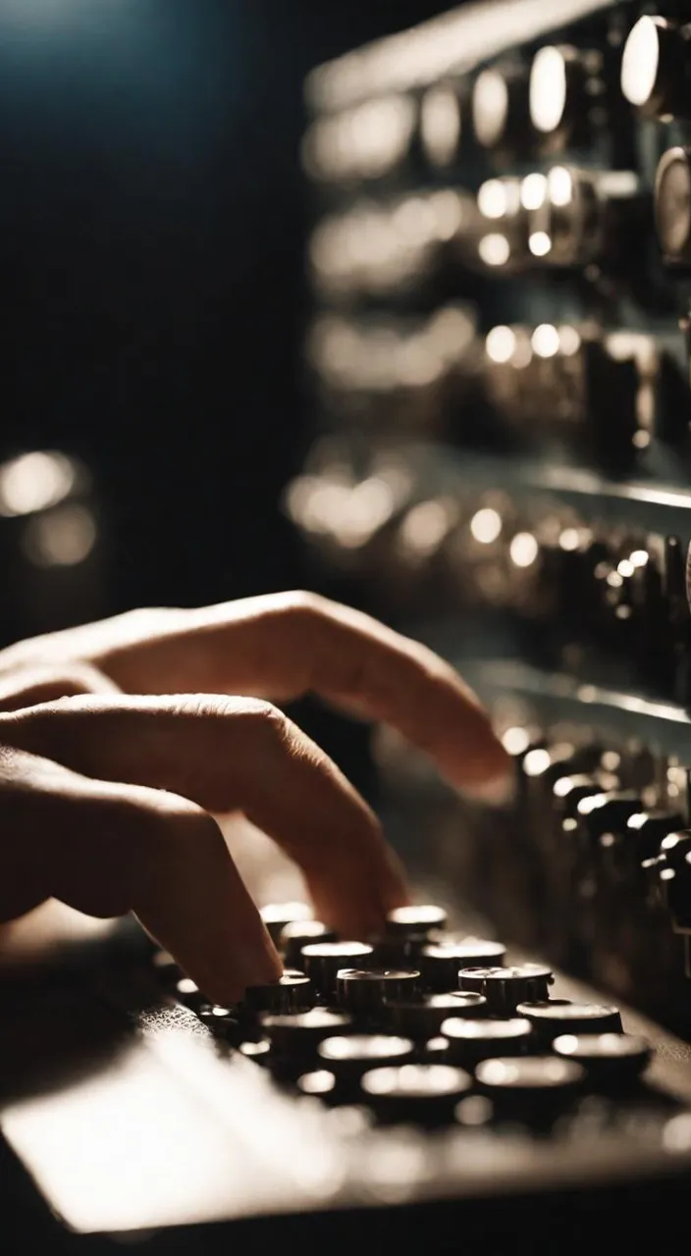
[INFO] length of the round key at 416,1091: 0.015 m
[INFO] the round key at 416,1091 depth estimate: 0.391 m
